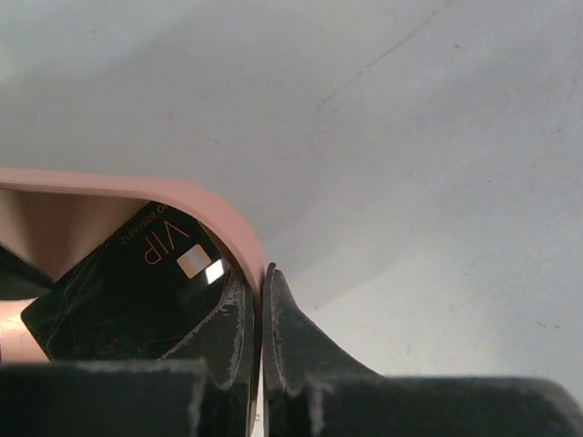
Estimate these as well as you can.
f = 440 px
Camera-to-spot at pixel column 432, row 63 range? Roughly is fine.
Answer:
21 cm
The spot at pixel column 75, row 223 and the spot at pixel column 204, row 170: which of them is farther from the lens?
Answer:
the spot at pixel column 204, row 170
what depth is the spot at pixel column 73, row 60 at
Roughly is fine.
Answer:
18 cm
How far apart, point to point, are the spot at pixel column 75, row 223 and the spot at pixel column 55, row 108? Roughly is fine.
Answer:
6 cm
